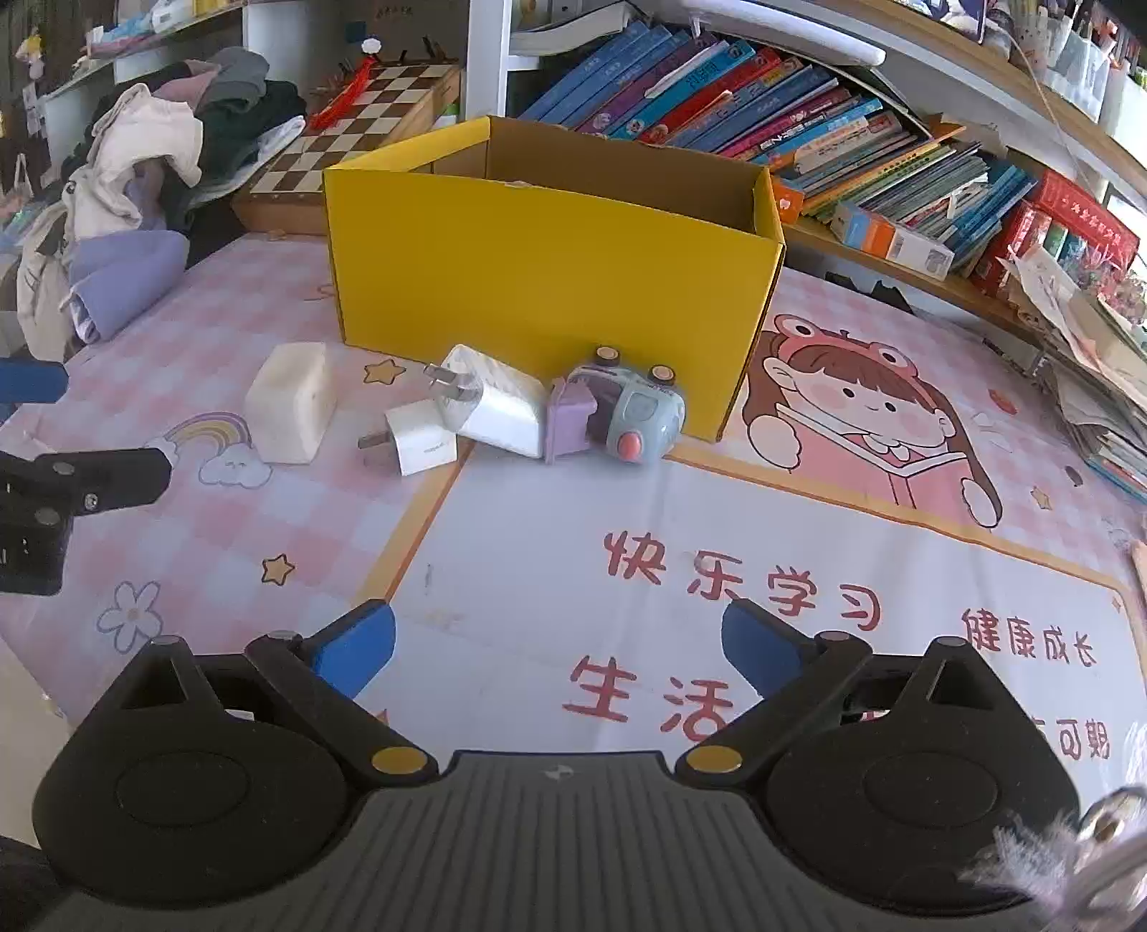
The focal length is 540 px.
Operator: As seen in the photo, which lies farther from the camera: the cartoon girl at <838, 409> or the box at <531, 244>?
Robot: cartoon girl
Operator: Looking at this photo, what's the depth of the white charger at <487, 402>? Give it in metres. No need to be exact. Number only.
Robot: 0.22
Operator: Please estimate the real-world length of the white charger at <487, 402>, taking its longest visible dimension. Give it in metres. No need to be exact. Number only.
Robot: 0.06
Operator: Tell me how far it is between the box at <531, 244> and the white charger at <487, 402>. Give it in metres. No need to be exact. Number only.
Robot: 0.08
